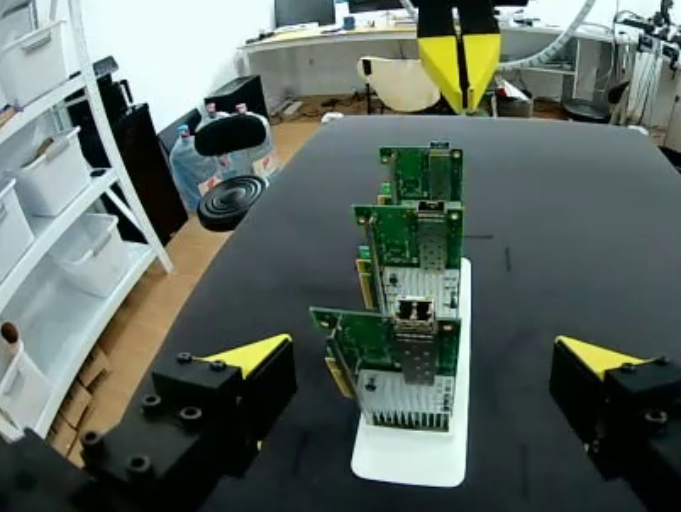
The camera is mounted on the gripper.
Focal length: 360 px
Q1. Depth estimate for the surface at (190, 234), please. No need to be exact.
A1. 185 cm

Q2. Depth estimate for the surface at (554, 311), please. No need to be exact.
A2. 29 cm

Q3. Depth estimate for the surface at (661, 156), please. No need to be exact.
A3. 43 cm

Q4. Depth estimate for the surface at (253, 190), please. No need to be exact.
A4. 131 cm

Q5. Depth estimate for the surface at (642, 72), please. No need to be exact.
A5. 150 cm

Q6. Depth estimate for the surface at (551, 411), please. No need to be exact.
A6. 22 cm

